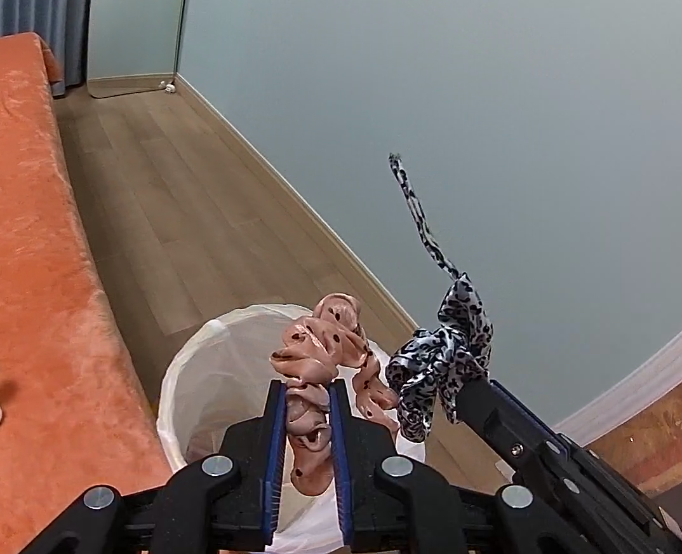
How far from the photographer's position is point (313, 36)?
105.4 cm

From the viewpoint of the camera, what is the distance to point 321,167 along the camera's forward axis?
1214 millimetres

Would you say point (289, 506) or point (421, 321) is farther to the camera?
point (421, 321)

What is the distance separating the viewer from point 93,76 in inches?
57.53

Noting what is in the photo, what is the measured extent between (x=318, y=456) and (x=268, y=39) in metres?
1.431

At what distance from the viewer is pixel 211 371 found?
384mm

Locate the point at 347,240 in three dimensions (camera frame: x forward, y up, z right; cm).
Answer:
(123.2, 11.5, 2.2)

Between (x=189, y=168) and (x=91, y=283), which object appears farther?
(x=189, y=168)

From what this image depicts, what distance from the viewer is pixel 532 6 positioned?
605mm

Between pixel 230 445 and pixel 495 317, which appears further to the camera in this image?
pixel 495 317

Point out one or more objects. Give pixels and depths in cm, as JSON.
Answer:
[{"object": "white-lined trash bin", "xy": [204, 378], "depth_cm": 37.7}, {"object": "pink black-dotted scrunchie", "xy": [331, 347], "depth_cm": 11.9}, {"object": "wood floor", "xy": [192, 207], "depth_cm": 121.1}, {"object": "leopard scrunchie", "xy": [446, 366], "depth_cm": 14.3}, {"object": "pale wall", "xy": [496, 131], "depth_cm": 78.2}]

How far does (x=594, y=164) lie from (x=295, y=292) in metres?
0.851

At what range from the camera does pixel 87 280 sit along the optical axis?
39.0 centimetres

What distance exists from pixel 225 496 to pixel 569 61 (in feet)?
2.859

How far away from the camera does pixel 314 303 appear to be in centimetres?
112.6

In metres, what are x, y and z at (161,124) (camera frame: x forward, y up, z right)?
(1.487, 0.672, -0.766)

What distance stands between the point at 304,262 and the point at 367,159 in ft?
1.222

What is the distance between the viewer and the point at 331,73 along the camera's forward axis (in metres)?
1.059
